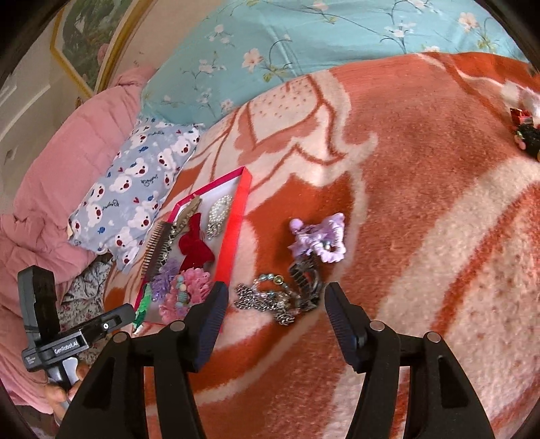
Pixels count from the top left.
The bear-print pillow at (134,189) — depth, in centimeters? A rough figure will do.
50
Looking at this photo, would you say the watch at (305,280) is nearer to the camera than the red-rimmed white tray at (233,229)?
Yep.
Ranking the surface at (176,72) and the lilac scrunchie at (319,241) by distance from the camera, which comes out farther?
surface at (176,72)
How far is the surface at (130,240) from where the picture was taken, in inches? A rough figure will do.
20
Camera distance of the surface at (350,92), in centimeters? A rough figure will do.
33
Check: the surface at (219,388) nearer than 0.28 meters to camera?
Yep.
